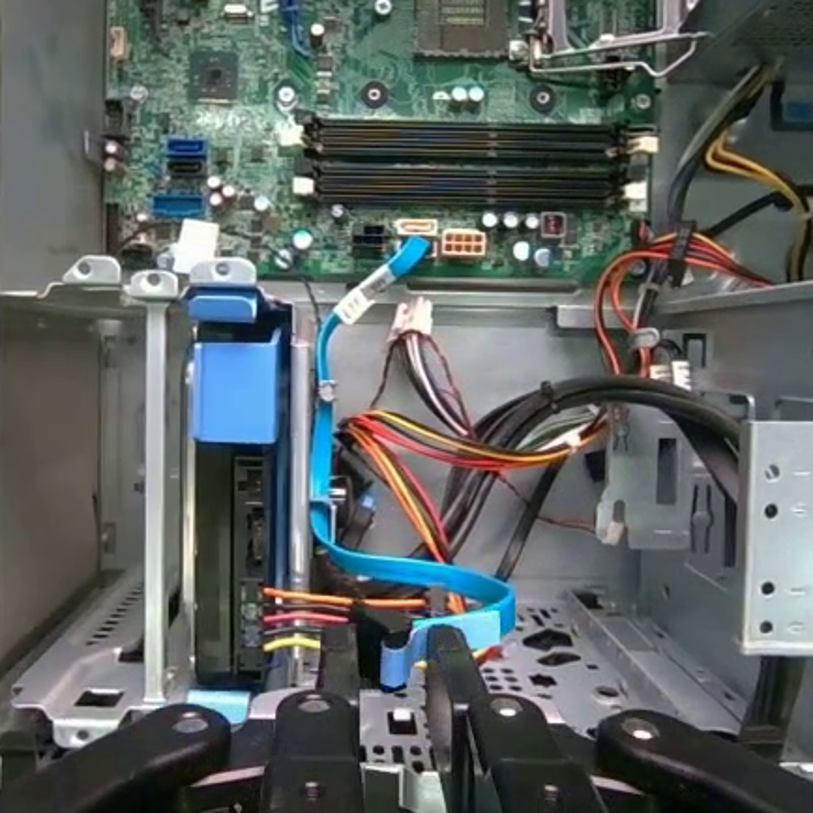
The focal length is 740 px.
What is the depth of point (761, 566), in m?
0.19
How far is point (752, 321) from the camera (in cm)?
25.0
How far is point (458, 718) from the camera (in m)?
0.11
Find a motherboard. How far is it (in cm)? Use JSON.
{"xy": [325, 90], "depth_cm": 33.2}
